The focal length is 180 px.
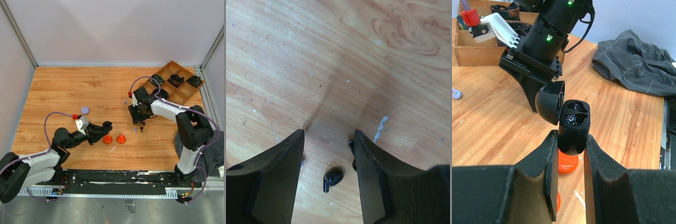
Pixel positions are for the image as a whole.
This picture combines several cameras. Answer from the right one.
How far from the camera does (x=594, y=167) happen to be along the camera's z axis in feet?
0.253

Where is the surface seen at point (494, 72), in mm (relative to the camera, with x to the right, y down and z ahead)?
(-167, -94, 445)

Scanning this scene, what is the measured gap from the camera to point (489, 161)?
28.3 cm

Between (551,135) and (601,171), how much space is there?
0.066 metres

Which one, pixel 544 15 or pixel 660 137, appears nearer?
pixel 544 15

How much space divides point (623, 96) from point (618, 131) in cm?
12.6

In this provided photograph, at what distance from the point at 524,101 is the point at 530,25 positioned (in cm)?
22.9

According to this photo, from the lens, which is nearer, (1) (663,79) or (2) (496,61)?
(2) (496,61)

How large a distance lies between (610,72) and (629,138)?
19.9cm

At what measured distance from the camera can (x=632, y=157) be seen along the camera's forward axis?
1.091ft

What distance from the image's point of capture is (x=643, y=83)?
1.622ft

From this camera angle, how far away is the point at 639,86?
0.491 m

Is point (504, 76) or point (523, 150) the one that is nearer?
point (523, 150)

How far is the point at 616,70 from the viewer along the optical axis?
0.486 m

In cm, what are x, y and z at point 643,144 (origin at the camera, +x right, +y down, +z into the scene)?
(16.0, 6.6, 35.9)

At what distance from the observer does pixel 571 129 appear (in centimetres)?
10.9

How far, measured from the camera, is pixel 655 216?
28mm
